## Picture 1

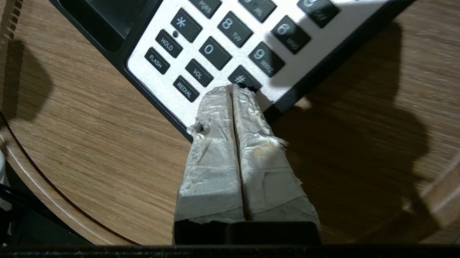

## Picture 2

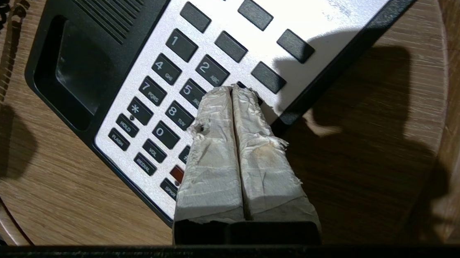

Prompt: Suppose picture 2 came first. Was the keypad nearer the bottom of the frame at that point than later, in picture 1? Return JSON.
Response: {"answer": "yes"}

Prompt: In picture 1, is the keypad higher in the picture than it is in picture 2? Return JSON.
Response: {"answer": "yes"}

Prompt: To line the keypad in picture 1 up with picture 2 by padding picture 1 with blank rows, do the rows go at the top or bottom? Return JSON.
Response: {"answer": "top"}

